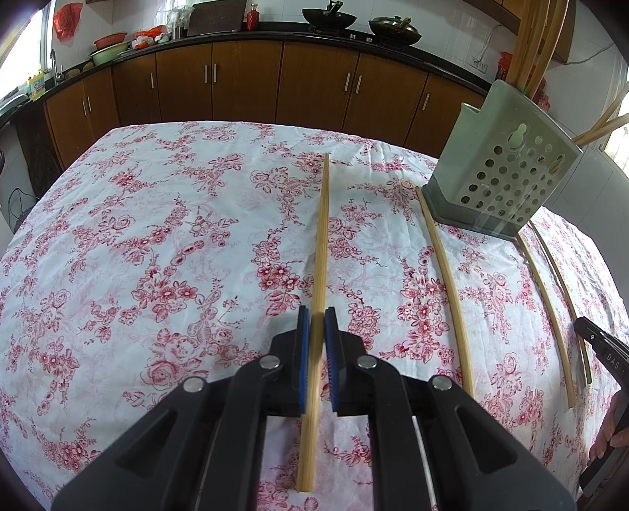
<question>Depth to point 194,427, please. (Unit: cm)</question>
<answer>~4.6 cm</answer>
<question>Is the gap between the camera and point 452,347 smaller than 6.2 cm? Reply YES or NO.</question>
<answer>NO</answer>
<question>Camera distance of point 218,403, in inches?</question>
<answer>~2.4 in</answer>
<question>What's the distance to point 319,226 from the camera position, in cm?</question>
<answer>~16.5 cm</answer>
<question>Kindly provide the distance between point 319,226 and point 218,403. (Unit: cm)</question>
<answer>~12.7 cm</answer>
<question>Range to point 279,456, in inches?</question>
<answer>~3.1 in</answer>
